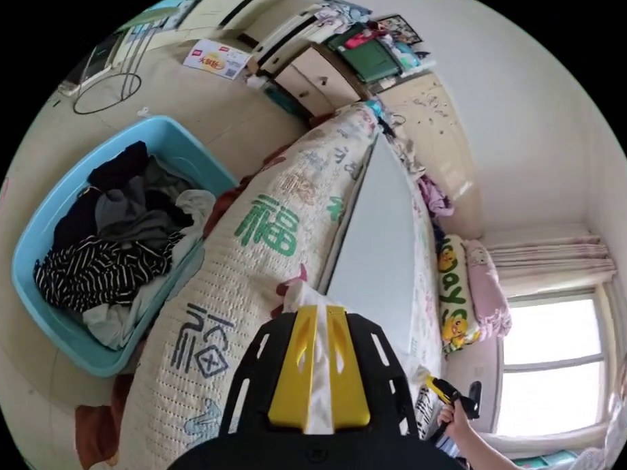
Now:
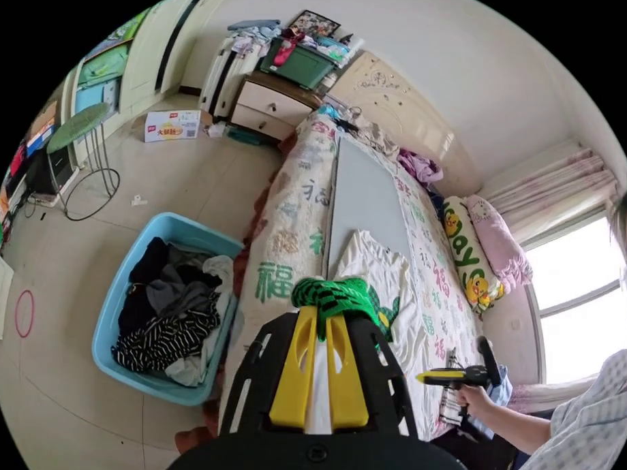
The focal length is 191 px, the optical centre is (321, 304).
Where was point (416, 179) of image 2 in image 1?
[427, 206]
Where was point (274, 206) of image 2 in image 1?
[298, 149]
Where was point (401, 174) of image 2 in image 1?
[417, 195]
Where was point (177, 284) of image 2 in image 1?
[137, 204]
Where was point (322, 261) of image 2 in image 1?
[336, 231]
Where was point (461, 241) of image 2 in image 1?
[452, 278]
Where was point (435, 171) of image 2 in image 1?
[447, 207]
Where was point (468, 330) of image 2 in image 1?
[437, 365]
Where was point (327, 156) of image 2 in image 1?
[364, 139]
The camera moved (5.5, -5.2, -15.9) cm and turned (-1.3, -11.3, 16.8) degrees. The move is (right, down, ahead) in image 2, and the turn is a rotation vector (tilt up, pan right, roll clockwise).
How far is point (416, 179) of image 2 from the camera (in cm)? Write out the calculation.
In image 1: (427, 206)
Lens distortion: too large to triangulate
Depth ≈ 143.5 cm
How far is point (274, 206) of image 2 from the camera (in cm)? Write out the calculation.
In image 1: (298, 149)
Lens distortion: too large to triangulate
Depth ≈ 52.4 cm
